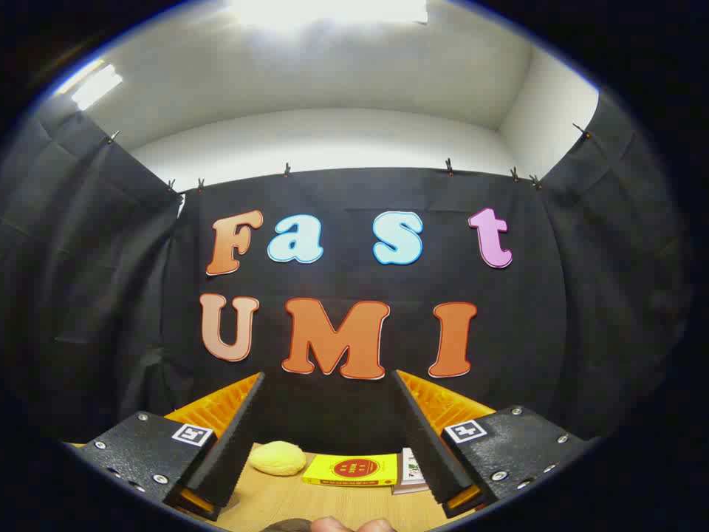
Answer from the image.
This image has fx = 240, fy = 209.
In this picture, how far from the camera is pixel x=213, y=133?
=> Along the camera's viewing axis, pixel x=213, y=133 is 179 cm out.
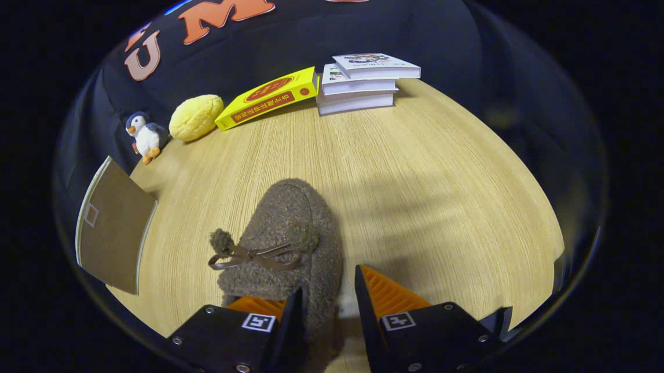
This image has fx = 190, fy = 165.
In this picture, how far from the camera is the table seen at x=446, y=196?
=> Along the camera's viewing axis, the table seen at x=446, y=196 is 20 cm out.
